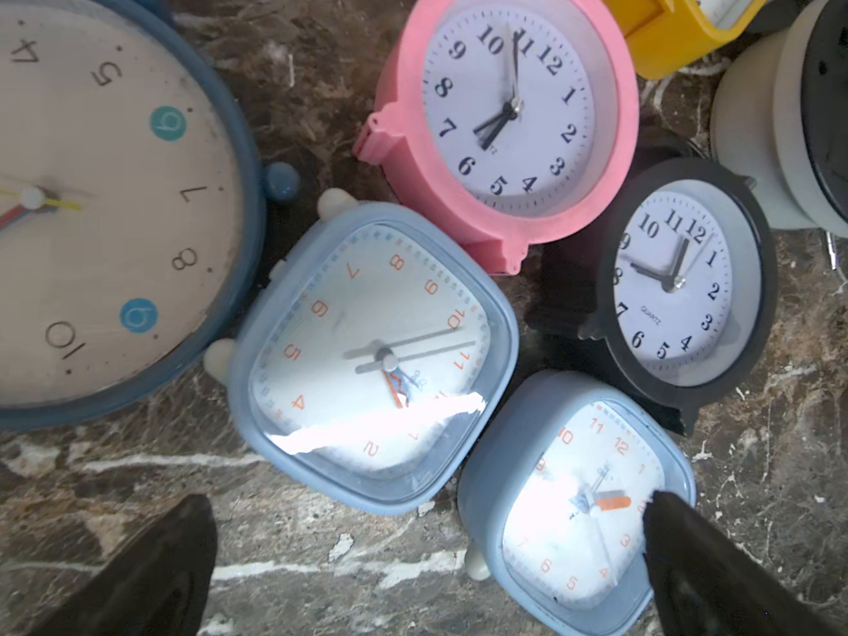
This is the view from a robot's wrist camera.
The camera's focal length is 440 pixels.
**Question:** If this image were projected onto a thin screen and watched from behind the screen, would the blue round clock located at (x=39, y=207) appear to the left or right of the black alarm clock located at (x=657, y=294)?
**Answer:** right

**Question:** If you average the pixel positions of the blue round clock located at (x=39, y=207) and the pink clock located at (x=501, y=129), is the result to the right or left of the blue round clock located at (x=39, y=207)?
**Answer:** right

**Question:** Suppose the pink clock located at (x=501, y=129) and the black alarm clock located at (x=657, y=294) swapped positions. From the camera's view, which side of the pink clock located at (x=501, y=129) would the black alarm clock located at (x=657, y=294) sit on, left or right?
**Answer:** left

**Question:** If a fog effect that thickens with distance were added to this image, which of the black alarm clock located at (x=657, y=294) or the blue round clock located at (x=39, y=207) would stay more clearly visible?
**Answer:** the blue round clock

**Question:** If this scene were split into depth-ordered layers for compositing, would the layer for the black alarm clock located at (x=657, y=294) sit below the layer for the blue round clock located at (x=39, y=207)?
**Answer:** yes

